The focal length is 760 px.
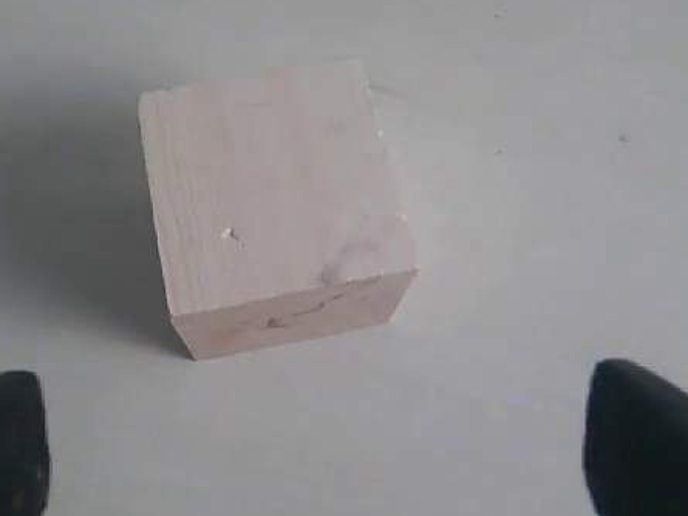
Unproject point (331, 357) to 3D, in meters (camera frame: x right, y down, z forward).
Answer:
(-0.005, 0.040, 0.313)

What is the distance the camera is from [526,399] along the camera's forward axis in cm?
31.4

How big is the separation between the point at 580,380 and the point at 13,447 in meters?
0.255

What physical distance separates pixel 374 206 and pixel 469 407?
10.6 centimetres

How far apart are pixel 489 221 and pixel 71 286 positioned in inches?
7.09

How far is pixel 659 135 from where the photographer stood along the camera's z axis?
354 mm

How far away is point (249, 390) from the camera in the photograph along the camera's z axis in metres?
0.307

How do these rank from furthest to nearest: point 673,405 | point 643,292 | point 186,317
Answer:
point 643,292 → point 186,317 → point 673,405

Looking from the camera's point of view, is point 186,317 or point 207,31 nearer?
point 186,317

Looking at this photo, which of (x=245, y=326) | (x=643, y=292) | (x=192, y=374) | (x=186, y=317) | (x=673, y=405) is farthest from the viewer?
(x=643, y=292)

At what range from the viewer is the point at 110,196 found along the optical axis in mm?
328

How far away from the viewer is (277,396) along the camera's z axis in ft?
1.007

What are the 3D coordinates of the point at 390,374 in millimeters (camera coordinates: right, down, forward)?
(19, 47, 313)

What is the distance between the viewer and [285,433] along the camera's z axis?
303mm

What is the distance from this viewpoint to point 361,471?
11.84 inches

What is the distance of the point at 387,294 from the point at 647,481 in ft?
0.543

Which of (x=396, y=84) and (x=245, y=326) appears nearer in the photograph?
(x=245, y=326)

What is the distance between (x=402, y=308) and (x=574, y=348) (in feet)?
0.234

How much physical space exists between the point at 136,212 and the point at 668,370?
230 millimetres

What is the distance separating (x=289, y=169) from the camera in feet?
0.823

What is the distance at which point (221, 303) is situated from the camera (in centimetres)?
23.5

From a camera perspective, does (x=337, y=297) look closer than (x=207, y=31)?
Yes

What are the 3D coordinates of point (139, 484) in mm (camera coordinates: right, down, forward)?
(-78, 86, 294)
